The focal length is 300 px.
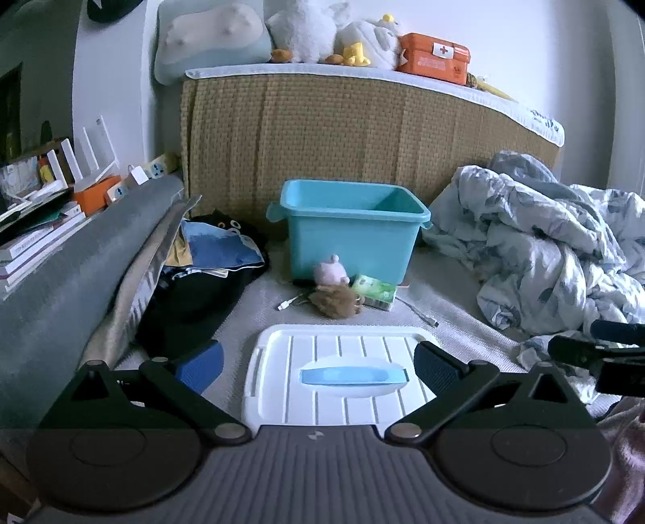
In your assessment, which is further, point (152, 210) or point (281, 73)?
point (281, 73)

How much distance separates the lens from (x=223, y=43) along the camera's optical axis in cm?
54.9

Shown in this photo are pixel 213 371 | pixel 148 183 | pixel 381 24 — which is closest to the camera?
pixel 213 371

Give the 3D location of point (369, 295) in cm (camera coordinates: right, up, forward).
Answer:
(8.5, -4.2, 49.7)

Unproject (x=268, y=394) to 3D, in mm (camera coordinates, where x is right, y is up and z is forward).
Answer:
(-57, -142, 320)

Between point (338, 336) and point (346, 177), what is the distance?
41.9 cm

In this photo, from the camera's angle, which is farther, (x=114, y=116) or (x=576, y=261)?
(x=114, y=116)

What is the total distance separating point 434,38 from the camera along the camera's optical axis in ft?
1.879

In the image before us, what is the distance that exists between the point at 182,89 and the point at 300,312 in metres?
0.575

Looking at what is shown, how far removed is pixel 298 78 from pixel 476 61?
2.007 ft

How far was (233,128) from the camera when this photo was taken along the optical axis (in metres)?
0.618

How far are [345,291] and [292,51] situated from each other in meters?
0.605

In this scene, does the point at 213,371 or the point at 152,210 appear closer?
the point at 213,371

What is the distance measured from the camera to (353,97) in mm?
617

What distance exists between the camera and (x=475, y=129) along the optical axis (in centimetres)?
67.0

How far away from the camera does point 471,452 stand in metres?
0.048

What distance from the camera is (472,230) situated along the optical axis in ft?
1.893

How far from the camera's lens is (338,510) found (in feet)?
0.124

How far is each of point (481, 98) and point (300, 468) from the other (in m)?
0.886

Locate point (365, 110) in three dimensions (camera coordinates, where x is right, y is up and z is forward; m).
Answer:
(0.109, 0.374, 0.632)

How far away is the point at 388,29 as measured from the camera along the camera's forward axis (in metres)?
0.596

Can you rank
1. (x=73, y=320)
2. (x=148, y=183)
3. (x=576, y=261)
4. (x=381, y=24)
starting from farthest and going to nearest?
(x=381, y=24) > (x=148, y=183) > (x=576, y=261) > (x=73, y=320)

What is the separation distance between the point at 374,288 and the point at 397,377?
0.186m
